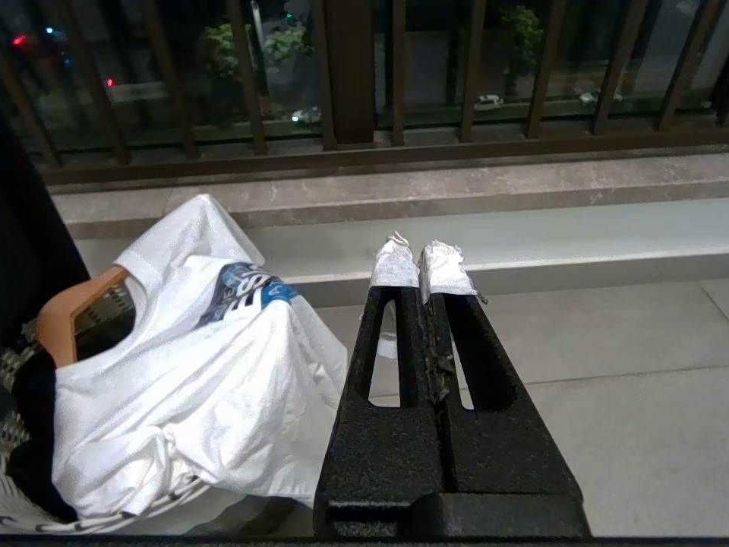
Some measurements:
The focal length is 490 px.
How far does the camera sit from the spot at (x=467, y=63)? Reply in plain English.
From the lens, the spot at (x=467, y=63) is about 81.6 centimeters away.

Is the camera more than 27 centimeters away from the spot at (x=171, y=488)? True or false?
true

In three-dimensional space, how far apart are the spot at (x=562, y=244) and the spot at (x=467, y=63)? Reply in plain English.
As the crow flies, the spot at (x=562, y=244) to the spot at (x=467, y=63) is 40.3 centimeters.

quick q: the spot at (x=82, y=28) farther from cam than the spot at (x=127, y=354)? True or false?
true

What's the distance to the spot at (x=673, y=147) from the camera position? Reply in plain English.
Looking through the camera, the spot at (x=673, y=147) is about 90.7 centimeters away.

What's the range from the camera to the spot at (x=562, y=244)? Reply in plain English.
From where the picture was taken, the spot at (x=562, y=244) is about 98.1 centimeters away.

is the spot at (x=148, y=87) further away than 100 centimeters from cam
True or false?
false

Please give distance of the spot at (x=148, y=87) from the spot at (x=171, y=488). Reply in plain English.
The distance from the spot at (x=148, y=87) to the spot at (x=171, y=488) is 68.2 centimeters.

